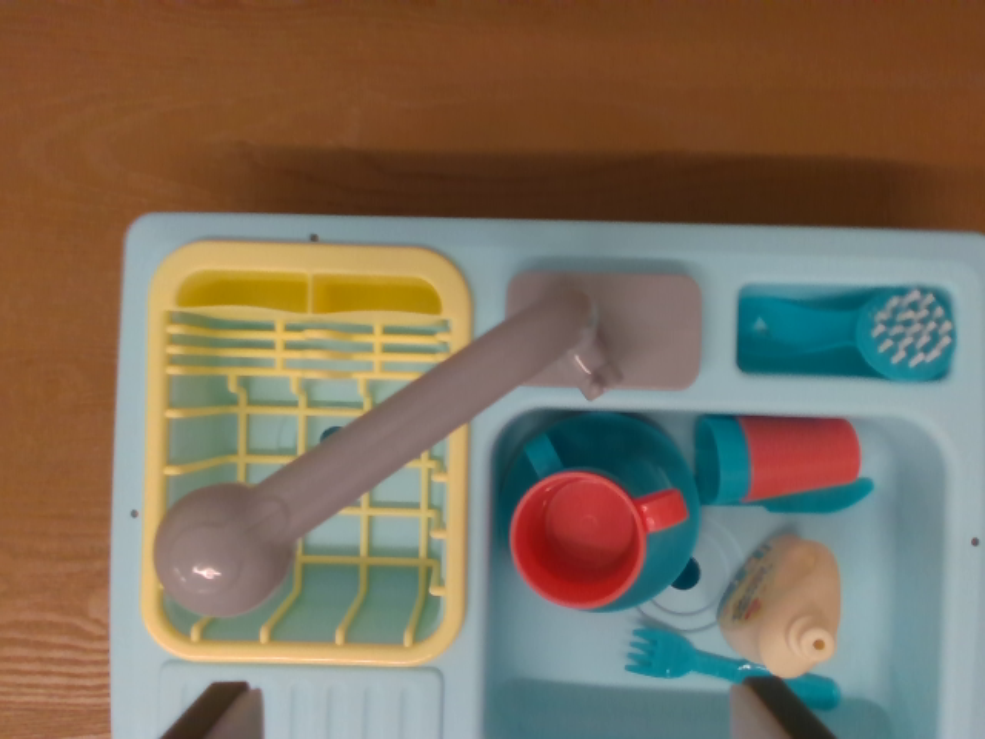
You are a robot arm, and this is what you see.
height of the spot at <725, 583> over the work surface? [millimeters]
roughly 31 millimetres
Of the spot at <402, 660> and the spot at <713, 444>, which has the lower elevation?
the spot at <713, 444>
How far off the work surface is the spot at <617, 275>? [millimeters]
roughly 116 millimetres
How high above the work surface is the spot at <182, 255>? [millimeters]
roughly 104 millimetres
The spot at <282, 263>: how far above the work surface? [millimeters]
roughly 106 millimetres
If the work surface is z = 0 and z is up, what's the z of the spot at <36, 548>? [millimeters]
roughly 0 millimetres
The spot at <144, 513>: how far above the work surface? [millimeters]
roughly 109 millimetres
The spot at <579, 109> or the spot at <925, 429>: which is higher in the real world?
the spot at <925, 429>
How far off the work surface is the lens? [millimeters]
roughly 510 millimetres
